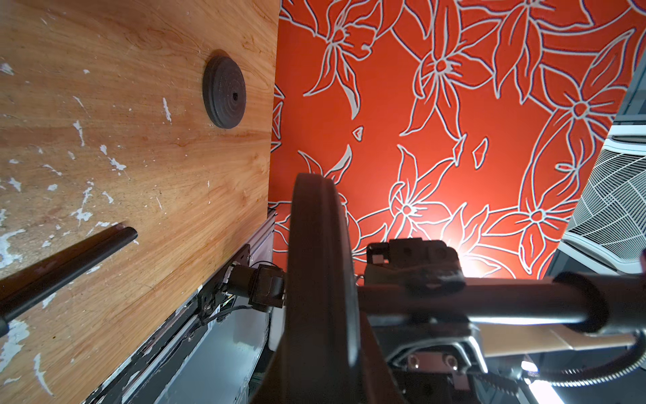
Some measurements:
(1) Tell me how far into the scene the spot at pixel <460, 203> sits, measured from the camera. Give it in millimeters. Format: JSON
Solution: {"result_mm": 723}
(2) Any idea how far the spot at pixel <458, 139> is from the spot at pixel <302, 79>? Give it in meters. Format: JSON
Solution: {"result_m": 0.502}
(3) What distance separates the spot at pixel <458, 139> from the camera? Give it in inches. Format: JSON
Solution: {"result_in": 26.7}
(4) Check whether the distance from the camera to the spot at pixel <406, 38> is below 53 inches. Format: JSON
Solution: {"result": true}
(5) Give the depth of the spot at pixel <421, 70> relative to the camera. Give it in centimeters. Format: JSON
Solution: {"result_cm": 64.8}
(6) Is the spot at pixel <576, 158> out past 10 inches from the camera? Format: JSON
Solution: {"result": true}
